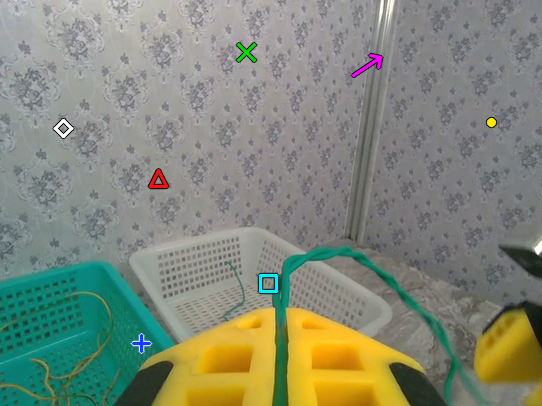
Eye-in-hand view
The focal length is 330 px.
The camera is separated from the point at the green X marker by 59.5 centimeters.
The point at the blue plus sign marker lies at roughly 39.1 centimeters from the camera.
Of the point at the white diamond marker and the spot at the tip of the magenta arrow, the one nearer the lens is the point at the white diamond marker.
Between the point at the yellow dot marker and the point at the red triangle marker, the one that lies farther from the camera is the point at the yellow dot marker.
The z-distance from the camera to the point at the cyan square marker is 63.7 centimeters.
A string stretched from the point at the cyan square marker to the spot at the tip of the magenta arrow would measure 60.2 centimeters.
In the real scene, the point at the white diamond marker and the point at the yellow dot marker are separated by 76.7 centimeters, point to point.
